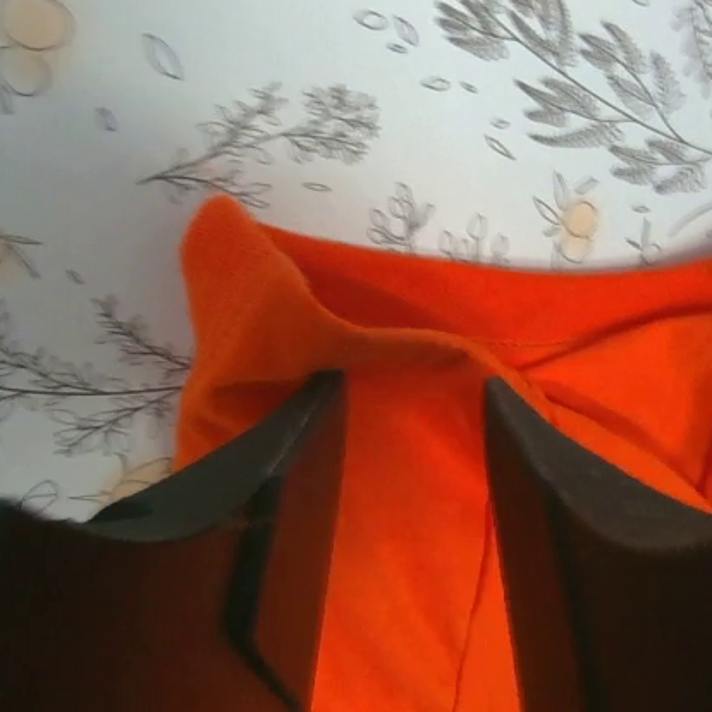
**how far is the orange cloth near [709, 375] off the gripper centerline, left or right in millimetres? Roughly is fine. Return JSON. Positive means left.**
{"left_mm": -90}

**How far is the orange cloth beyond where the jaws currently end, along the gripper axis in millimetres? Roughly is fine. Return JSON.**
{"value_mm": 33}

